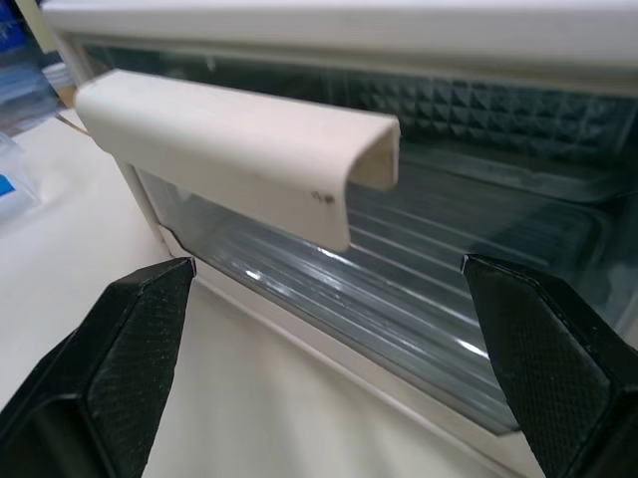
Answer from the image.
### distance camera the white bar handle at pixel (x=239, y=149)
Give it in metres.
Approx. 0.100 meters.

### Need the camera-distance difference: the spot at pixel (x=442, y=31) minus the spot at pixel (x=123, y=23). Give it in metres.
Approx. -0.077 meters.

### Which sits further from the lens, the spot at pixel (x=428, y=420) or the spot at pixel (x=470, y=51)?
The spot at pixel (x=428, y=420).

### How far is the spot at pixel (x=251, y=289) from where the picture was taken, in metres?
Approx. 0.232 meters.

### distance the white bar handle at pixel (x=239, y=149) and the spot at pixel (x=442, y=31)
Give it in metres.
Approx. 0.053 meters.

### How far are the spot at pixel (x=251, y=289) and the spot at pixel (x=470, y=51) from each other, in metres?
Approx. 0.180 meters.

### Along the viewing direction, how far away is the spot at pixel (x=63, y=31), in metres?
Approx. 0.187 meters.

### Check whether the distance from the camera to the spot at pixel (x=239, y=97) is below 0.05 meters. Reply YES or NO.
NO.

